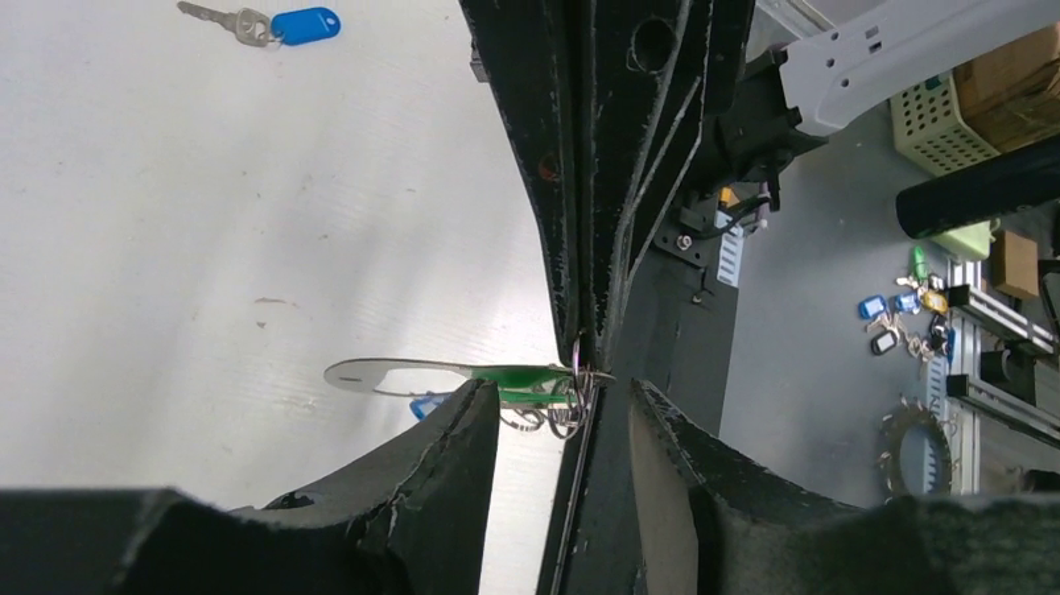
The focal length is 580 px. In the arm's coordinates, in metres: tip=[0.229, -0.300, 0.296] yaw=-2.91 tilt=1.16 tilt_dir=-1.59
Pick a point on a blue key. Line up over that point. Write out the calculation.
Blue key: pixel (320, 29)
Where the gripper would land: (366, 428)
Offset right in the image: about -0.057 m
Offset up in the image: about 0.278 m
Image right, in the arm's axes = (cos(yaw), sin(yaw)) = (cos(-2.91), sin(-2.91)) = (-0.973, -0.230)
Image up, in the arm's axes = (-sin(yaw), cos(yaw)) = (0.230, -0.973)
Move = offset right * image right + offset up * image up = -0.057 * (-0.973, -0.230) + 0.278 * (0.230, -0.973) = (0.119, -0.257) m
New position = tip + move = (0.229, -0.300) + (0.119, -0.257) = (0.348, -0.557) m
Distance to move = sqrt(0.119^2 + (-0.257)^2) = 0.283 m
Lined up before moving (within 0.02 m)? 0.283 >= 0.02, so no
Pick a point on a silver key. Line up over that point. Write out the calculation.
Silver key: pixel (258, 29)
Where the gripper would land: (366, 428)
Offset right in the image: about -0.095 m
Offset up in the image: about 0.268 m
Image right, in the arm's axes = (cos(yaw), sin(yaw)) = (cos(-2.91), sin(-2.91)) = (-0.973, -0.230)
Image up, in the arm's axes = (-sin(yaw), cos(yaw)) = (0.230, -0.973)
Move = offset right * image right + offset up * image up = -0.095 * (-0.973, -0.230) + 0.268 * (0.230, -0.973) = (0.154, -0.239) m
New position = tip + move = (0.229, -0.300) + (0.154, -0.239) = (0.383, -0.539) m
Distance to move = sqrt(0.154^2 + (-0.239)^2) = 0.284 m
Lined up before moving (within 0.02 m)? 0.284 >= 0.02, so no
